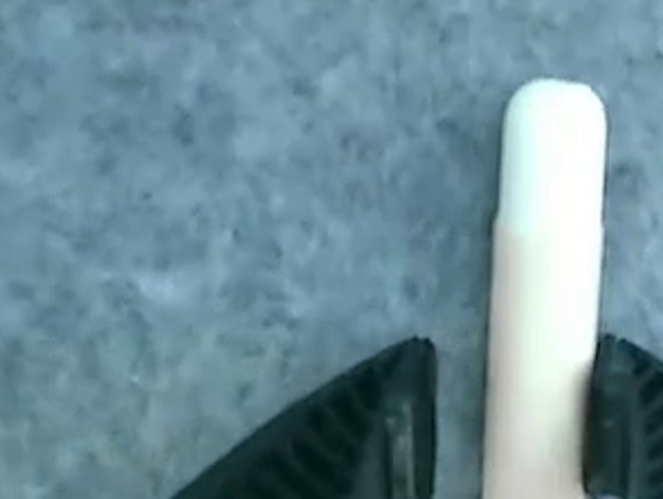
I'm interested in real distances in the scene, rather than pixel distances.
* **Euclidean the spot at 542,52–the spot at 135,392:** 64 millimetres
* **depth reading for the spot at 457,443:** 125 millimetres
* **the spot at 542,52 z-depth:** 111 millimetres
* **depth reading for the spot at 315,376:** 126 millimetres
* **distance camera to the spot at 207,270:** 125 millimetres
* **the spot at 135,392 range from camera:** 131 millimetres
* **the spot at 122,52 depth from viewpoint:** 120 millimetres
